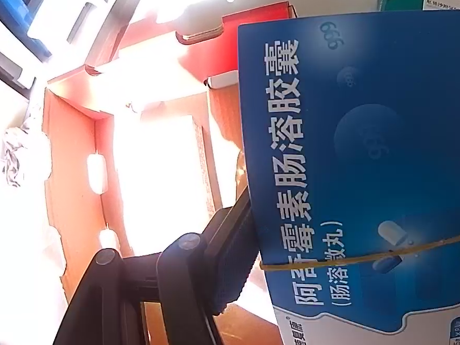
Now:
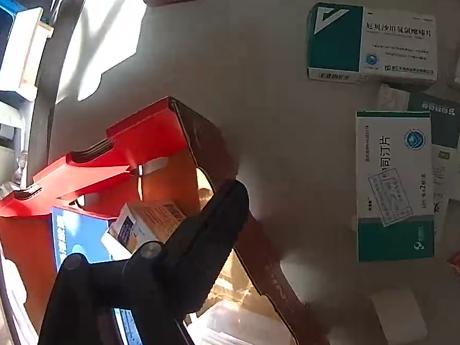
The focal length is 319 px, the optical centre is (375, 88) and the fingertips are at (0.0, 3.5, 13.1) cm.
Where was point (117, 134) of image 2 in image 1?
[234, 21]
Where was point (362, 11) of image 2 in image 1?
out of view
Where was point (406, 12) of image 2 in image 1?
out of view
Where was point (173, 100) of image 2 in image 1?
[290, 5]
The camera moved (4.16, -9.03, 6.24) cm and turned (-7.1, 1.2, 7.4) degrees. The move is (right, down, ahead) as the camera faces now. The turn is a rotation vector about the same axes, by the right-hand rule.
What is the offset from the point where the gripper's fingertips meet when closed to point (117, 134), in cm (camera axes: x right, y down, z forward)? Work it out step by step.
Match in image 1: (234, 21)
Lens distortion: too large to triangulate
Depth by eye ≈ 14.8 cm
Right of the camera ≈ -15.9 cm
Down from the camera ≈ 2.8 cm
From the fingertips = (right, down, depth) - fingertips = (-15.9, 2.8, 14.8) - (0.0, 3.5, 13.1) = (-15.9, -0.7, 1.7) cm
Would closing now pinch that exact spot? no
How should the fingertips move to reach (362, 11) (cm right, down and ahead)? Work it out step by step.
Match in image 1: out of view, so can't triangulate
Depth by eye ≈ 26.3 cm
Right of the camera ≈ -1.1 cm
Down from the camera ≈ -6.5 cm
From the fingertips = (right, down, depth) - fingertips = (-1.1, -6.5, 26.3) - (0.0, 3.5, 13.1) = (-1.1, -10.0, 13.2) cm
Would closing now pinch that exact spot? no
